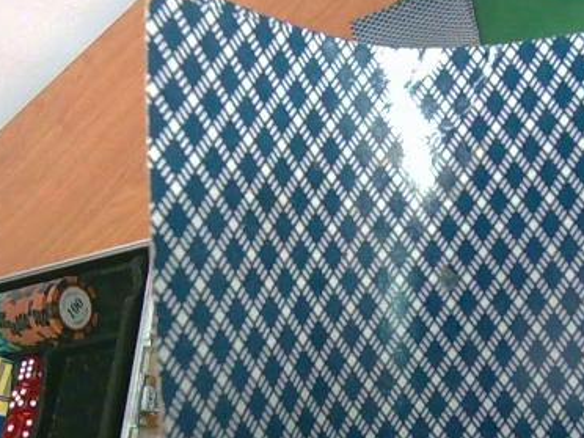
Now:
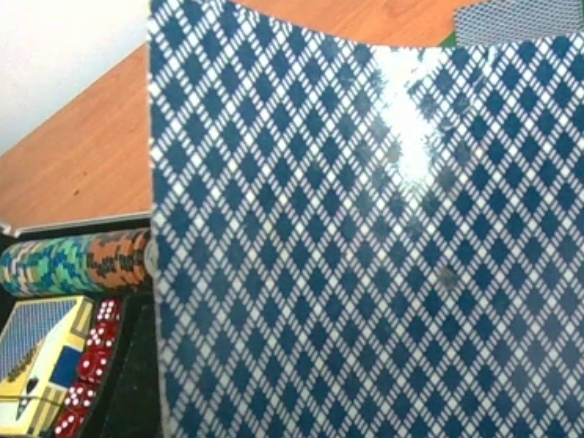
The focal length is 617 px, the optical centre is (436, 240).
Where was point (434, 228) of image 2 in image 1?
moved
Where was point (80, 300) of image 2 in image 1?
out of view
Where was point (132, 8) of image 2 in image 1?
[25, 55]
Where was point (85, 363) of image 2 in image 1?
[10, 427]
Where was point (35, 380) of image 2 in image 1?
out of view
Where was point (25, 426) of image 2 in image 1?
out of view
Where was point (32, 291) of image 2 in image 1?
out of view
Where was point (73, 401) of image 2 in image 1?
out of view
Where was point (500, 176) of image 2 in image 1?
moved
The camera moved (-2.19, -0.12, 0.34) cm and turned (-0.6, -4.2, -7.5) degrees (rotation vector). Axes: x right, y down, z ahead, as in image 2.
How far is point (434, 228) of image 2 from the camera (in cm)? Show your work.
Match in image 1: it moved, so can't triangulate
Depth ≈ 6.8 cm
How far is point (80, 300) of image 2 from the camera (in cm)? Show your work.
Match in image 1: out of view, so can't triangulate
Depth ≈ 40.0 cm
